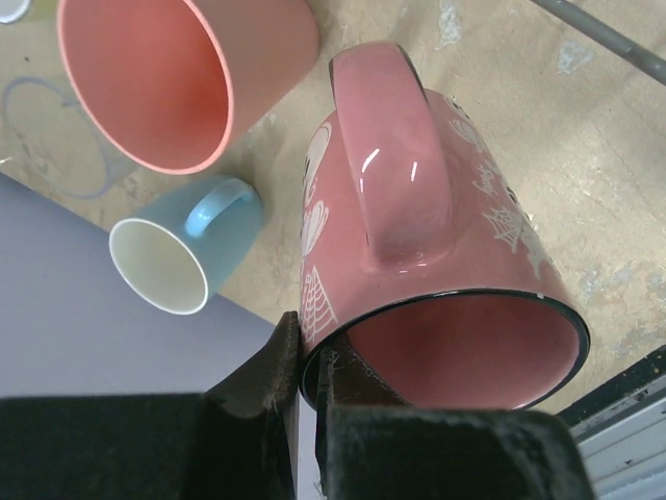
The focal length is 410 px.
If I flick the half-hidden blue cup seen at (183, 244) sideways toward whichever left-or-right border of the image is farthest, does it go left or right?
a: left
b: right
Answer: b
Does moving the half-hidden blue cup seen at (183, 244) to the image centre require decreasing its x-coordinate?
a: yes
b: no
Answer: b
